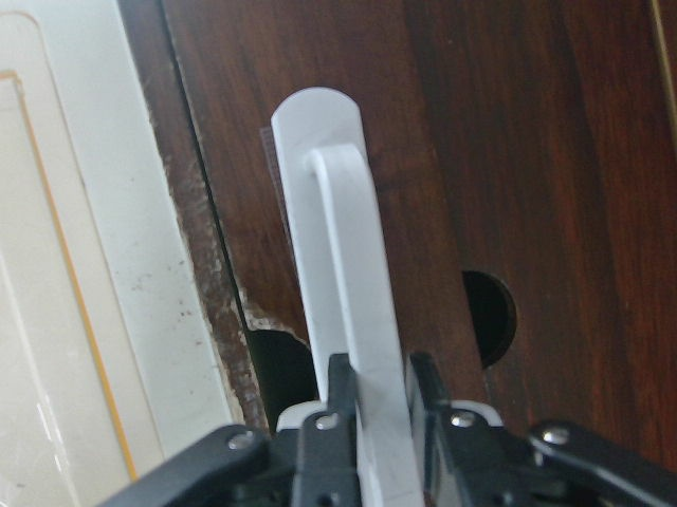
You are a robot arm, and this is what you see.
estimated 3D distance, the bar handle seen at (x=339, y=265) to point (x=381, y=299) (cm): 1.6
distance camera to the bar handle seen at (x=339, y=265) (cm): 14.3
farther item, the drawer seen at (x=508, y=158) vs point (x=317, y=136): drawer seen at (x=508, y=158)
